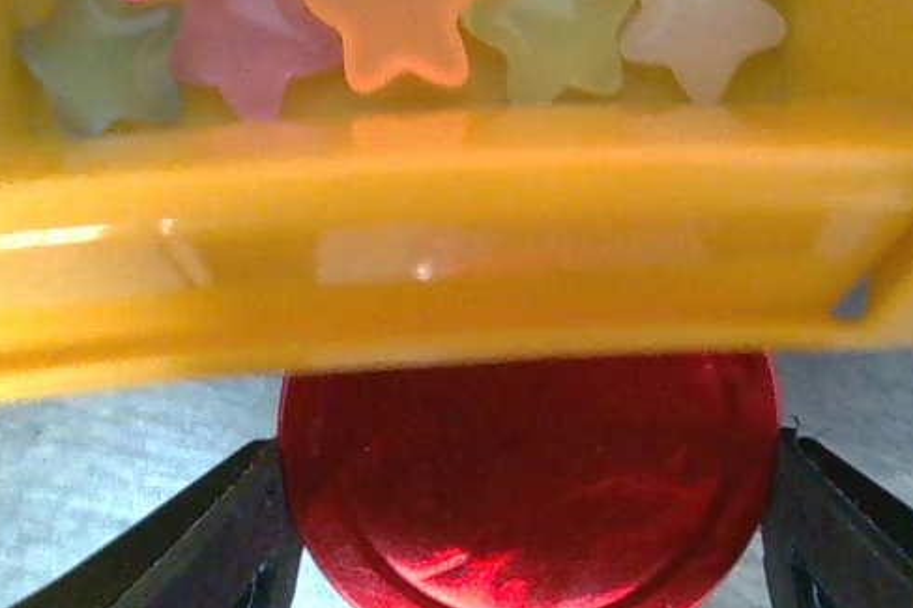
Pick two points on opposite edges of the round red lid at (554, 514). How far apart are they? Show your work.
Actual span ≈ 6.0 cm
Edges: (298, 530), (768, 501)
Span in pixels = √((768 - 298)² + (530 - 501)²) = 471 px
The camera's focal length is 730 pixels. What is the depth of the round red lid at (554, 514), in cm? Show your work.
Distance = focal length × actual span / span in pixels = 730 × 6.0 / 471 = 9.3 cm
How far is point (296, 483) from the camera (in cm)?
9.2
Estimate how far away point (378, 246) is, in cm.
6.1
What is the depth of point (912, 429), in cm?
10.9
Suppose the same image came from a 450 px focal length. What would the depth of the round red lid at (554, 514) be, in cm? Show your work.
Distance = focal length × actual span / span in pixels = 450 × 6.0 / 471 = 5.7 cm
